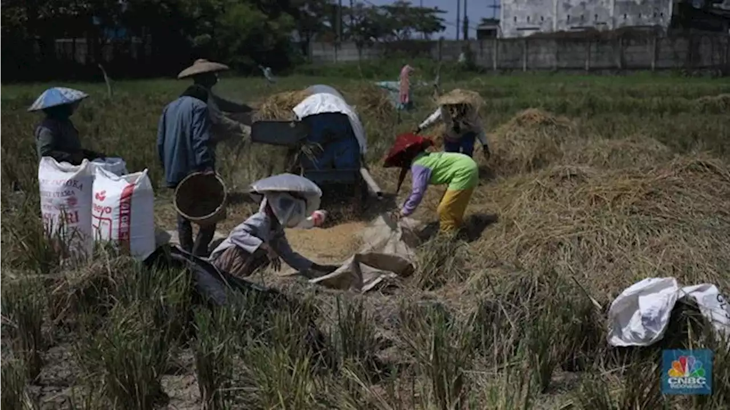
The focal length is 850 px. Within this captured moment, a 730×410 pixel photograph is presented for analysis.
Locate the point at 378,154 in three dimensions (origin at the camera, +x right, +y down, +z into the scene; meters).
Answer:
(0.16, -0.59, 10.05)

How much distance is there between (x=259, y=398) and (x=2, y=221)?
10.5ft

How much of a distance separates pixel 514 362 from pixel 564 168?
3438mm

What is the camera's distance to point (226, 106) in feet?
31.8

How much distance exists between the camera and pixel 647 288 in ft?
13.5

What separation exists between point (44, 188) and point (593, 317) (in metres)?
3.36

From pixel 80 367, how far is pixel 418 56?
38708 mm

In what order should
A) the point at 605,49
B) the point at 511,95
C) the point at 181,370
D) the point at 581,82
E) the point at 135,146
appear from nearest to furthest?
the point at 181,370 < the point at 135,146 < the point at 511,95 < the point at 581,82 < the point at 605,49

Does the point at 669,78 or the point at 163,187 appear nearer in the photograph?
the point at 163,187

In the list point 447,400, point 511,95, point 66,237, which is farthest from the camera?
point 511,95

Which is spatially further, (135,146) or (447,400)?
(135,146)

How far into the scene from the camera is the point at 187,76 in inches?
251

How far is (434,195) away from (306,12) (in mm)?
49958

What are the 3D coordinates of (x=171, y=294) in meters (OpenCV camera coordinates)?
(-0.94, 0.44, 4.16)

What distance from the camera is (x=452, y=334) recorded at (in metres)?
3.82

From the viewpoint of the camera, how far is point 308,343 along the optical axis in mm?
3881

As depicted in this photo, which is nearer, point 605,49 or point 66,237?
point 66,237

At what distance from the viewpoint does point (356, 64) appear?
38844 millimetres

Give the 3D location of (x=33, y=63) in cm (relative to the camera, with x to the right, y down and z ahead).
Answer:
(-1199, -513, 3095)

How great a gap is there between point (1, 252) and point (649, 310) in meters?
3.67

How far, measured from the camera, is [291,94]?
9.29m

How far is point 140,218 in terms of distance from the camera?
199 inches

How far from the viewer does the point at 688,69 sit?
104 feet
